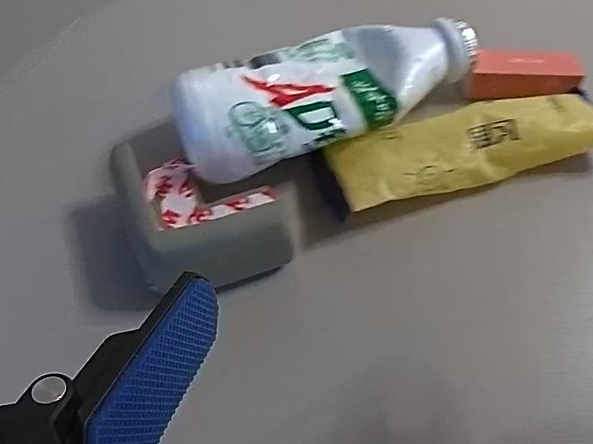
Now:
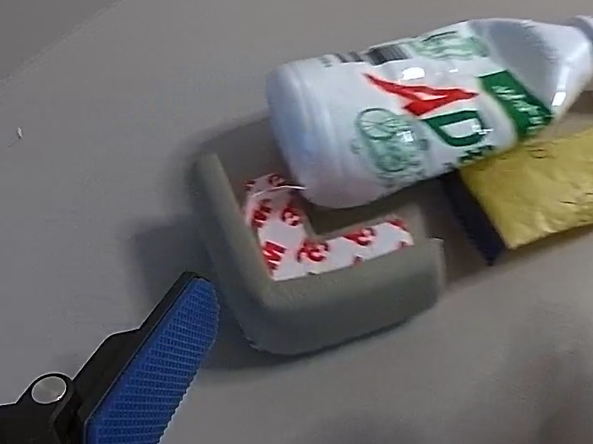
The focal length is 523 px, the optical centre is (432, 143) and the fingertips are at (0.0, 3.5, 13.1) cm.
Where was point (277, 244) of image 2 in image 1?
[174, 212]
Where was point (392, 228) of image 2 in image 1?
[263, 197]
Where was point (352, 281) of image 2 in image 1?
[215, 232]
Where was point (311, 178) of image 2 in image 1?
[198, 158]
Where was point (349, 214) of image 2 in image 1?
[231, 187]
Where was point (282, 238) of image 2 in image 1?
[178, 207]
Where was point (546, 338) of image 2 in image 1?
[405, 297]
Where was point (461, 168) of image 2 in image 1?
[320, 149]
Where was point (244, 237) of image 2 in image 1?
[144, 204]
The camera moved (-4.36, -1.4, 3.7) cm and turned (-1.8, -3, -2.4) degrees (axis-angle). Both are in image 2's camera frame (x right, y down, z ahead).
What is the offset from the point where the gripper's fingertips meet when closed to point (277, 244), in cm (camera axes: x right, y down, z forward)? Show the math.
Same point in image 1: (174, 212)
Lens distortion: too large to triangulate
Depth ≈ 15.3 cm
Right of the camera ≈ -4.7 cm
Down from the camera ≈ 3.1 cm
From the fingertips = (right, down, depth) − fingertips = (-4.7, 3.1, 15.3) − (0.0, 3.5, 13.1) = (-4.7, -0.4, 2.2) cm
Between the fingers? no
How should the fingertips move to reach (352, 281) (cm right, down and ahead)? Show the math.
Same point in image 1: (215, 232)
Lens distortion: too large to triangulate
Depth ≈ 13.0 cm
Right of the camera ≈ -2.1 cm
Down from the camera ≈ 3.6 cm
From the fingertips = (right, down, depth) − fingertips = (-2.1, 3.6, 13.0) − (0.0, 3.5, 13.1) = (-2.1, 0.1, -0.1) cm
Between the fingers? maybe
